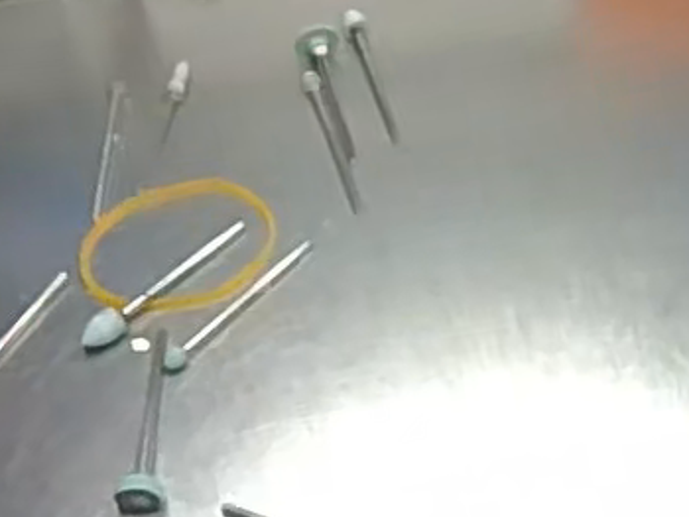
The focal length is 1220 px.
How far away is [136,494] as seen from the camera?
24.8 cm

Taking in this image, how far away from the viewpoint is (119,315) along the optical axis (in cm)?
27.8

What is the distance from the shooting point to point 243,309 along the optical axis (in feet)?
0.92

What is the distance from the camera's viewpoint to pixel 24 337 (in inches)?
11.08

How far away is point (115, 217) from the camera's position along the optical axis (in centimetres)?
30.0

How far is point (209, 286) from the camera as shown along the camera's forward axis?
11.22 inches

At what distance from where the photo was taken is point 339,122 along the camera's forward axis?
1.022ft

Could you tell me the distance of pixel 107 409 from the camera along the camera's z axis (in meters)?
0.27

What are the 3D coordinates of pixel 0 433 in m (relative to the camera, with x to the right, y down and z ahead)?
(-0.074, 0.038, 0.267)

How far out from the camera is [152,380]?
273 millimetres
